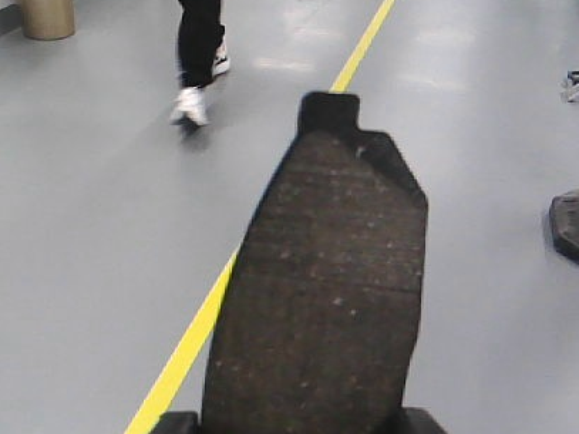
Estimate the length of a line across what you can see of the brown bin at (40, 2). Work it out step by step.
Real size ≈ 23.9 cm
Endpoints: (19, 4), (71, 0)
Size in pixels = √((71 - 19)² + (4 - 0)²) = 52 px
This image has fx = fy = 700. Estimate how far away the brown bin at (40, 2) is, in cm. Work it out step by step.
Depth = focal length · real size / size in pixels = 700 · 23.9 / 52 = 321.7 cm
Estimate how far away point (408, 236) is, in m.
0.126
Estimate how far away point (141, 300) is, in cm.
176.8
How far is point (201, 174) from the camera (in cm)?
232.9
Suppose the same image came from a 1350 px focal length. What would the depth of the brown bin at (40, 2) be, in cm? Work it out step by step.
Depth = focal length · real size / size in pixels = 1350 · 23.9 / 52 = 620.5 cm
